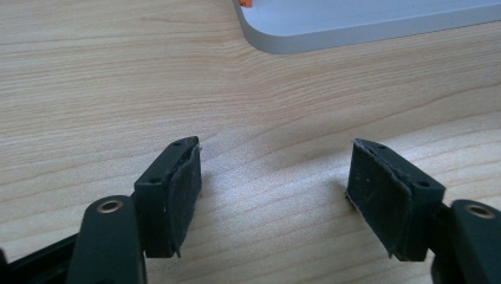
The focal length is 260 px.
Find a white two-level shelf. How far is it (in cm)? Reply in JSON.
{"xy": [355, 23], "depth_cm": 14.6}
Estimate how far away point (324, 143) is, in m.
0.118
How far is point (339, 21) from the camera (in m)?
0.147
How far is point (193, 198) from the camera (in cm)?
8.8
